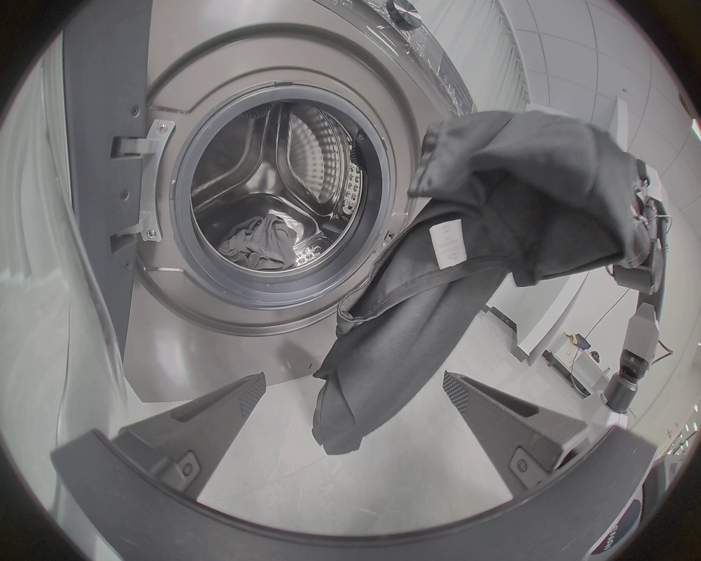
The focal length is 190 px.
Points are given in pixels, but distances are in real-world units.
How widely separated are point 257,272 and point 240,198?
237 mm

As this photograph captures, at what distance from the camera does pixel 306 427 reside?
0.412 meters

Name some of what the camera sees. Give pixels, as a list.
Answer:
- small white label (447, 242)

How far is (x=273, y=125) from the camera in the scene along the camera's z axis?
0.369 metres

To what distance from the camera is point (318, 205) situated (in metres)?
0.594

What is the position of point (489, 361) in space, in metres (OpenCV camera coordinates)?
(0.971, 0.575, 1.074)

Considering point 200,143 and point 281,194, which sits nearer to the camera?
point 200,143

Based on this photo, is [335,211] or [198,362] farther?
[335,211]

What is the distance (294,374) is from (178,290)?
389mm

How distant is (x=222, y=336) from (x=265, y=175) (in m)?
0.395

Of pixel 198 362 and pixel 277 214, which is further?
pixel 277 214

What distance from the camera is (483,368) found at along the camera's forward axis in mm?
976

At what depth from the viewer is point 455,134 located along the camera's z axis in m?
0.123

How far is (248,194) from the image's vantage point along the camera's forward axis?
1.414ft

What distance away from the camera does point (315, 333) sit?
427 millimetres

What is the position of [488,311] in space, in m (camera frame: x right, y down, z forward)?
(1.856, 0.434, 2.185)

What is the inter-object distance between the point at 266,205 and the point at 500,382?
1511 mm

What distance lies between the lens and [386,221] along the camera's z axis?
0.354 meters
